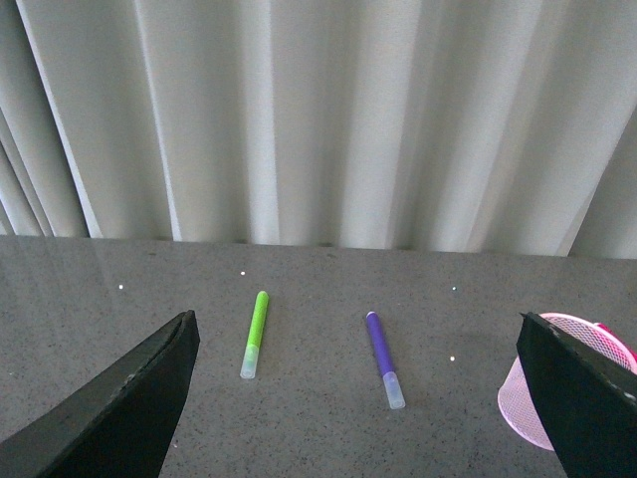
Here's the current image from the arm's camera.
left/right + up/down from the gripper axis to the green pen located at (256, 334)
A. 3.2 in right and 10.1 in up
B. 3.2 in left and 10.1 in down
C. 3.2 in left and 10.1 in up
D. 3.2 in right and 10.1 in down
B. 3.2 in left and 10.1 in down
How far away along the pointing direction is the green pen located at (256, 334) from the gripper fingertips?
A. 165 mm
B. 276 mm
B. 276 mm
